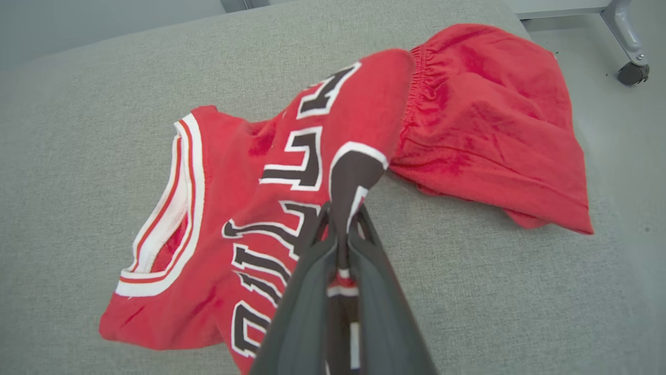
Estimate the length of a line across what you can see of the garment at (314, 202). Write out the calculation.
True span ≈ 39.2 cm
Edges: (119, 281), (568, 100)
Apparent span = √((568 - 119)² + (281 - 100)²) = 484 px
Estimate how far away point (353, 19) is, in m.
0.296
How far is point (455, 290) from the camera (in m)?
0.191
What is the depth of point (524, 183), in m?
0.169
